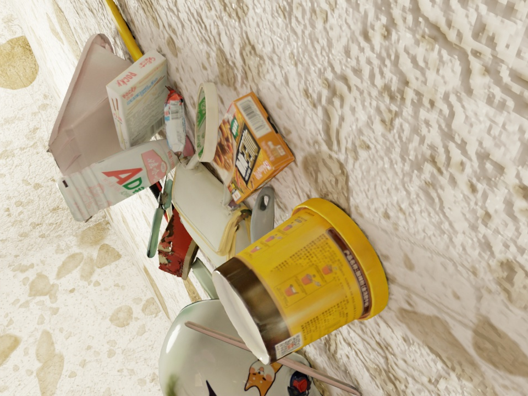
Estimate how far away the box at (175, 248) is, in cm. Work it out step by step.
Edges: (180, 217), (159, 268)
Physical size parallel to the image plane: about 10.1 cm
Size in pixels = sqrt((180 - 159)^2 + (268 - 217)^2) = 55 px
Focal length: about 500 px
Distance from the camera = focal length * physical size / size in pixels = 500 * 10.1 / 55 = 91.8 cm
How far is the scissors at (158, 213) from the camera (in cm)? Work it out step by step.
Edges: (171, 179), (149, 257)
Physical size parallel to the image plane: about 15.1 cm
Size in pixels = sqrt((171 - 149)^2 + (257 - 179)^2) = 81 px
Distance from the camera = focal length * physical size / size in pixels = 500 * 15.1 / 81 = 93.2 cm
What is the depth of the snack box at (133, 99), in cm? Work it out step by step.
Edges: (141, 56), (141, 143)
Physical size parallel to the image plane: about 12.3 cm
Size in pixels = 143 - 56 = 87 px
Distance from the camera = focal length * physical size / size in pixels = 500 * 12.3 / 87 = 70.7 cm
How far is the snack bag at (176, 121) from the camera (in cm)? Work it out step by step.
Edges: (172, 88), (177, 156)
Physical size parallel to the image plane: about 9.2 cm
Size in pixels = sqrt((177 - 172)^2 + (156 - 88)^2) = 68 px
Distance from the camera = focal length * physical size / size in pixels = 500 * 9.2 / 68 = 67.6 cm
